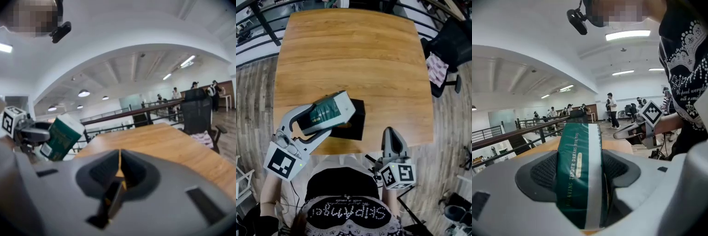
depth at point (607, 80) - 4.64m
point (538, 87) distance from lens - 3.96m
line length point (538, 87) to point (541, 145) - 5.25m
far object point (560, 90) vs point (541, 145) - Point (560, 90)
